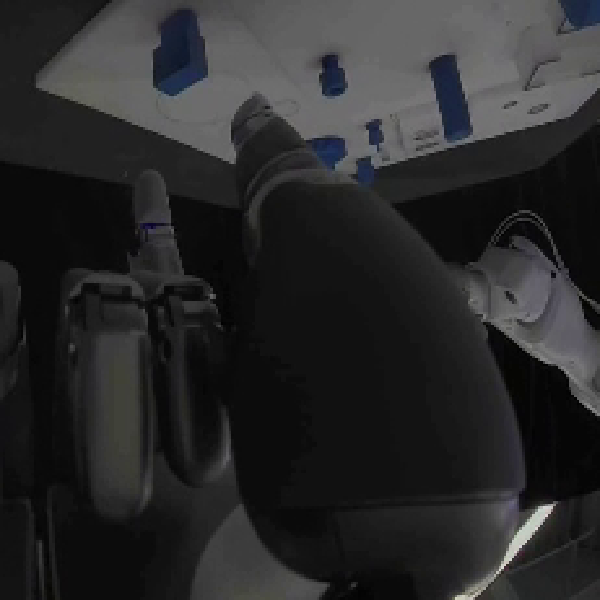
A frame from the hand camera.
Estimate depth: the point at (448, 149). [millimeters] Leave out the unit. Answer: 423
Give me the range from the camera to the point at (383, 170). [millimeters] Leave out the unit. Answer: 480
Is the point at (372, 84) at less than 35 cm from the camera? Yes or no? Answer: Yes
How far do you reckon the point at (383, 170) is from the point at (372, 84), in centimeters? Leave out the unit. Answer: 29.9
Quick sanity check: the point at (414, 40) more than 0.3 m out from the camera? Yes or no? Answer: No
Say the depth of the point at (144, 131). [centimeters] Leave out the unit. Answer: 22.6
